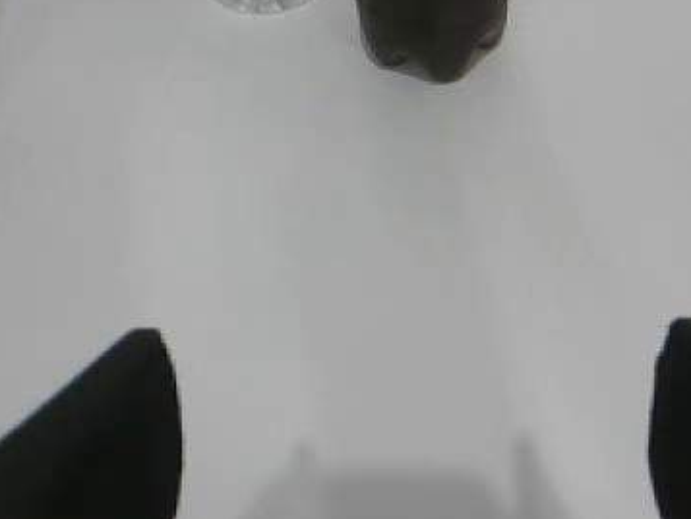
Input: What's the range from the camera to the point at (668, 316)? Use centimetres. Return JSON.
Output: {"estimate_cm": 28.8}
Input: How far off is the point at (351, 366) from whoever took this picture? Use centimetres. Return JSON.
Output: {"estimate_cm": 29.5}
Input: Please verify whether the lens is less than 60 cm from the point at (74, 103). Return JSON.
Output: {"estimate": true}
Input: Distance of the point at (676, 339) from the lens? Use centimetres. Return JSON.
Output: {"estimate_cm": 10.9}
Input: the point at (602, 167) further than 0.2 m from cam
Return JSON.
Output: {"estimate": true}
